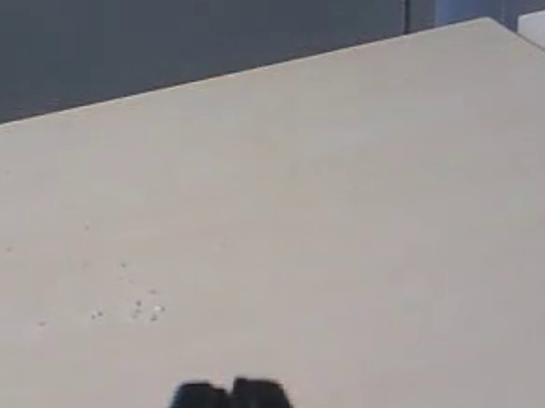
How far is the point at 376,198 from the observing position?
53.0 cm

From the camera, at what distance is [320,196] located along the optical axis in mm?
537

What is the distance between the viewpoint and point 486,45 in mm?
693

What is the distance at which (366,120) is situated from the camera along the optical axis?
612 millimetres

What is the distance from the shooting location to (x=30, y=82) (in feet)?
3.019

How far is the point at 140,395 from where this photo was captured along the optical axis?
1.341 ft

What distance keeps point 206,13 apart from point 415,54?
0.329 meters

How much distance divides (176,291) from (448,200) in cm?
16.3

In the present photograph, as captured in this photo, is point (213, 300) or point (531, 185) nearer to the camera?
point (213, 300)

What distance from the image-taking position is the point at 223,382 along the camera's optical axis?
1.346 feet

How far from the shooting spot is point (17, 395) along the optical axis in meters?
0.416

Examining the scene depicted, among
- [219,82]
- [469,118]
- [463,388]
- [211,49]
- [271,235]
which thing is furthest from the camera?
[211,49]

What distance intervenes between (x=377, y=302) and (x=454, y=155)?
0.148 metres

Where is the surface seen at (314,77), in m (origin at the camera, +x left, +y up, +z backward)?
(-0.031, 0.093, -0.678)

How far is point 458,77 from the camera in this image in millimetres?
652

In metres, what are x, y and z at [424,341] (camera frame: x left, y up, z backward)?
(-0.069, -0.063, -0.423)

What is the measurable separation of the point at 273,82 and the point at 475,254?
0.256 metres

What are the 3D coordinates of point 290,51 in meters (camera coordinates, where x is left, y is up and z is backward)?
(-0.019, 0.170, -1.018)

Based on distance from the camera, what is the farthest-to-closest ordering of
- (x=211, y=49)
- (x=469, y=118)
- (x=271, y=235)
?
(x=211, y=49), (x=469, y=118), (x=271, y=235)

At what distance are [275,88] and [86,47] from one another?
32.7 centimetres

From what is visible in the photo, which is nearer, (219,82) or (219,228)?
(219,228)

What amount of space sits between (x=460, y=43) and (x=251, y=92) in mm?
166
